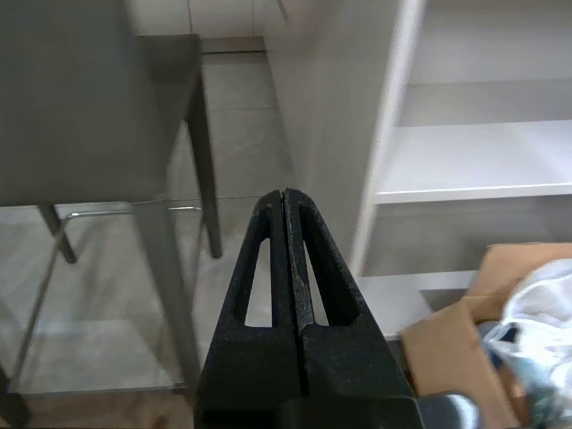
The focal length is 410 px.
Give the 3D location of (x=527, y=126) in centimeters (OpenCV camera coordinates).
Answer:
(38.0, -13.9, 68.4)

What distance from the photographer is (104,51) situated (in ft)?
1.016

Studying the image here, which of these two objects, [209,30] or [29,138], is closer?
[29,138]

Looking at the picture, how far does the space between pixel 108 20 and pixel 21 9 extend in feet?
0.200

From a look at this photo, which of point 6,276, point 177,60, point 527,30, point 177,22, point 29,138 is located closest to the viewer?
point 29,138

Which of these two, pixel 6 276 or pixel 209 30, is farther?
pixel 209 30

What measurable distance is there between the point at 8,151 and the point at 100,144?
0.085 m

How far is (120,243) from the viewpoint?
3.537 ft

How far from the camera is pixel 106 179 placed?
15.42 inches

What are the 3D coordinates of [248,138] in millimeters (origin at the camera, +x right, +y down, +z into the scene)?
(-139, -278, 1495)

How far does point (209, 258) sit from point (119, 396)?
15.42 inches

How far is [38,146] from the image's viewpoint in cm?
35.7

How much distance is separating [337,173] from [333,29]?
22.5 cm

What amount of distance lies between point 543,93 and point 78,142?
784mm

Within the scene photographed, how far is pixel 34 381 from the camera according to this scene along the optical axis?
0.785 m

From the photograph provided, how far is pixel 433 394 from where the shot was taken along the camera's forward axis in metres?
0.628

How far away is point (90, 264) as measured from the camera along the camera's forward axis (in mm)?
1017

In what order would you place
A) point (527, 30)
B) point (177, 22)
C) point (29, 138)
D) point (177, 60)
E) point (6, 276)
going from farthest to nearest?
point (177, 22) > point (6, 276) > point (527, 30) > point (177, 60) > point (29, 138)

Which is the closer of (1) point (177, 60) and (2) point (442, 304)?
(1) point (177, 60)

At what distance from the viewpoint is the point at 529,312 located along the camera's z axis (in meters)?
0.642

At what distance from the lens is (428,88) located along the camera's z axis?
0.785 meters

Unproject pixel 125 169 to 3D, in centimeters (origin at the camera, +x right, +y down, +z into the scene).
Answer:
(-15.5, -4.3, 38.6)

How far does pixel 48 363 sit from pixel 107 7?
0.787 m
